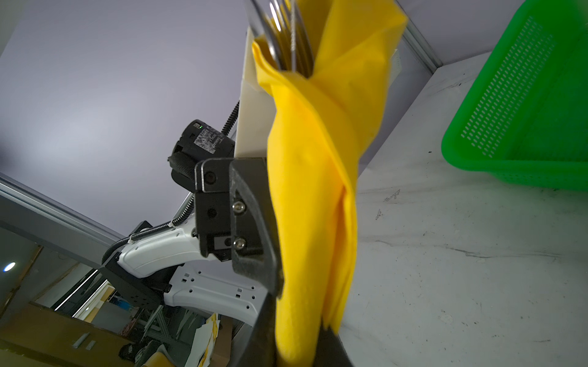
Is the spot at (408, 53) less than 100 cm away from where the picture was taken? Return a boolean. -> True
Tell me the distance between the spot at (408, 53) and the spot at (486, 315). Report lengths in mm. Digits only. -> 678
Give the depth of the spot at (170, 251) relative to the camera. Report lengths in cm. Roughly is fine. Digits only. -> 31
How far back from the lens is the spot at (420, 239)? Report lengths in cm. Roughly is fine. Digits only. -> 39
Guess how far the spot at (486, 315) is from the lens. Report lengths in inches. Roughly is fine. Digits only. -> 10
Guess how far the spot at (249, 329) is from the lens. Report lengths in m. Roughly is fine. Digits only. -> 0.70
